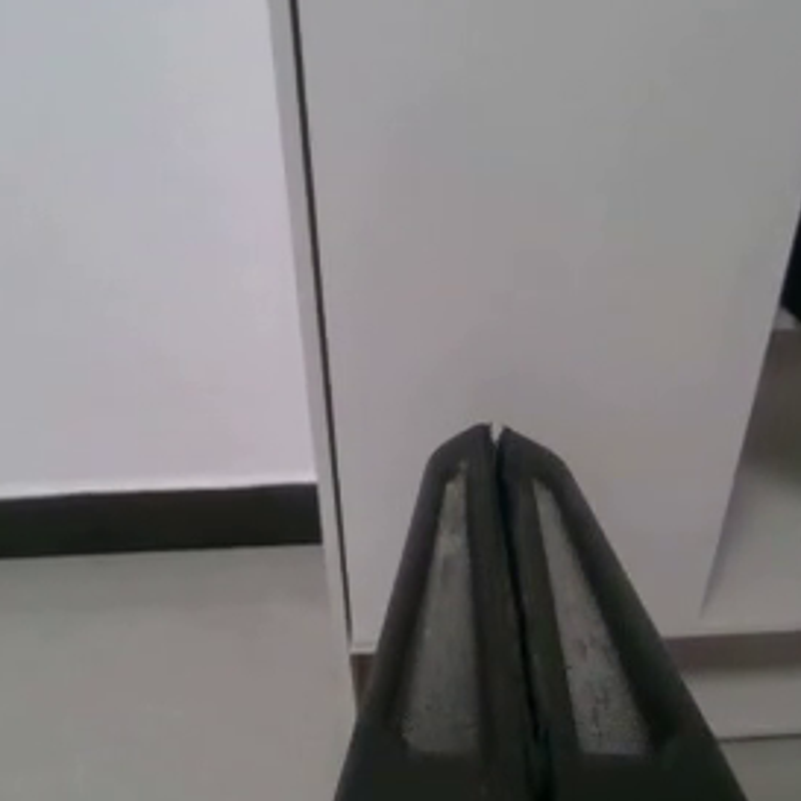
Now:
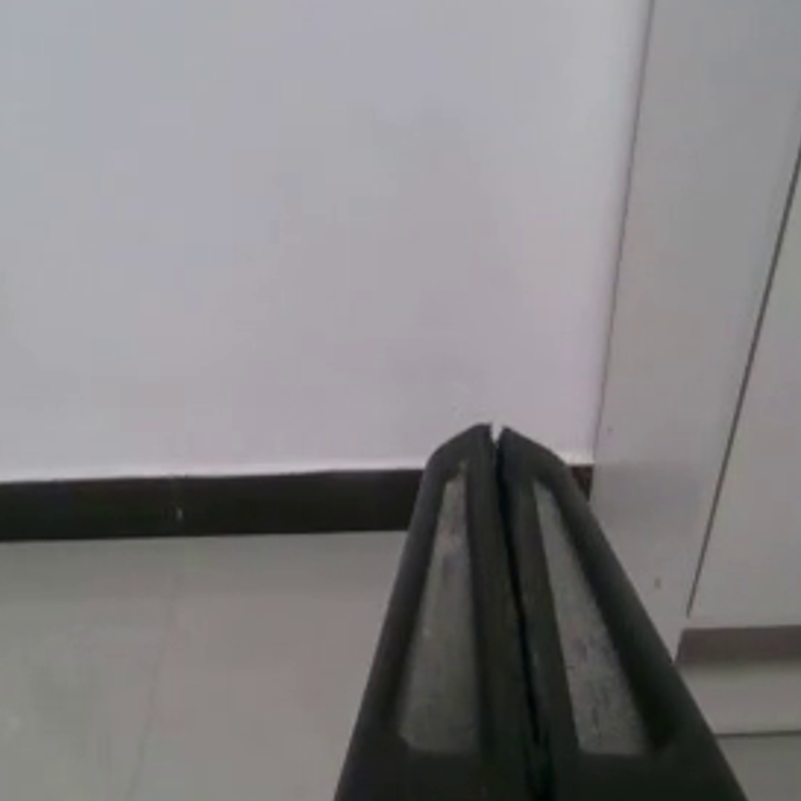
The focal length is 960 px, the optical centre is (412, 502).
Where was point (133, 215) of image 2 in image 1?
out of view
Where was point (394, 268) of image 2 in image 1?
[93, 290]
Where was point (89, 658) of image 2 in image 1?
out of view
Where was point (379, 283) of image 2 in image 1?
[81, 305]
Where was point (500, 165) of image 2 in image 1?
[179, 186]
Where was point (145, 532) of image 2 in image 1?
out of view
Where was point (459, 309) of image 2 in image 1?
[168, 330]
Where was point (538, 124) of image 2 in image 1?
[210, 144]
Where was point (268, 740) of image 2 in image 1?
out of view
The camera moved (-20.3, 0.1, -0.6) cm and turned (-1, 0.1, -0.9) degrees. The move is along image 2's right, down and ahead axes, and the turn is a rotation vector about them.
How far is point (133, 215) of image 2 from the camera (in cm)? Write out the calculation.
In image 1: out of view, so can't triangulate
Estimated depth ≈ 61.7 cm
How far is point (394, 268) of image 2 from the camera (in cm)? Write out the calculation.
In image 1: (93, 290)
Lens distortion: small
Without the rotation = (93, 290) rotated by (1, -0.1, 0.9) degrees = (93, 267)
Parallax in x = 93 − 394 = -301 px
Pixels from centre = 93 − 412 = -319 px
Depth = (focal length × move right − pixels from centre × move ahead) ÷ parallax = (960 × (-20.3) − (-319) × (-0.6)) ÷ (-301) = (-19488 − 191.4) ÷ (-301) = -19679.4 ÷ (-301) = 65.4 cm
